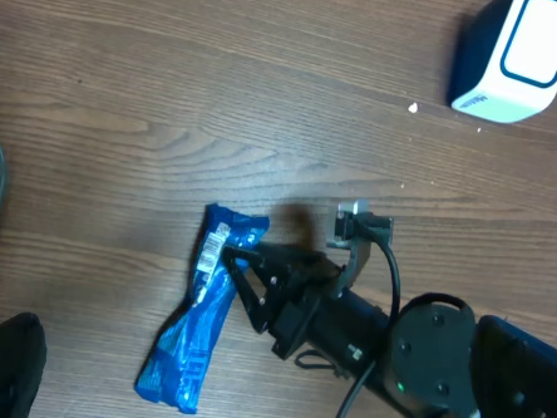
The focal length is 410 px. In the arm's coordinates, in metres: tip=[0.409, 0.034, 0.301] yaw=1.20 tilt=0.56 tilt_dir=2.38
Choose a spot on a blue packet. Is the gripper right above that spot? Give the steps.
Blue packet: pixel (177, 365)
Spot straight below the gripper: (176, 246)
Error right in the image ≈ 0.002 m
Error up in the image ≈ -0.104 m
Image right, in the arm's axes = (cos(yaw), sin(yaw)) = (cos(1.20), sin(1.20)) = (0.362, 0.932)
Image up, in the arm's axes = (-sin(yaw), cos(yaw)) = (-0.932, 0.362)
Move = error right × image right + error up × image up = 0.002 × (0.362, 0.932) + (-0.104) × (-0.932, 0.362) = (0.098, -0.036) m
New position = tip + move = (0.409, 0.034) + (0.098, -0.036) = (0.507, -0.002) m
Length of the move = √(0.098² + (-0.036)²) = 0.104 m
Lined up (within 0.02 m)? 0.104 ≥ 0.02, so no
